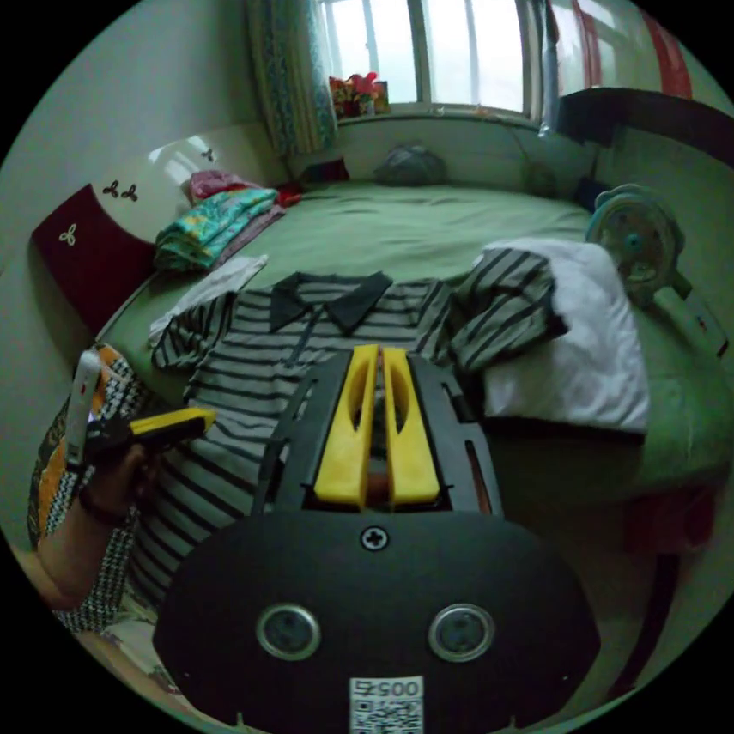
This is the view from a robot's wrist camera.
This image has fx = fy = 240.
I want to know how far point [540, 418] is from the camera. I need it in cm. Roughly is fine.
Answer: 22 cm from the camera.
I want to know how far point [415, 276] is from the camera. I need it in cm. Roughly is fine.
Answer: 58 cm from the camera.
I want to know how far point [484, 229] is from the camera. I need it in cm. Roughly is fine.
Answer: 71 cm from the camera.
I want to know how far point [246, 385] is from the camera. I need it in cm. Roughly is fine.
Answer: 46 cm from the camera.
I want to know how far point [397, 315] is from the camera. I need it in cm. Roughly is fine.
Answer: 49 cm from the camera.
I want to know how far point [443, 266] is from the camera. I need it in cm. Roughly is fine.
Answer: 59 cm from the camera.
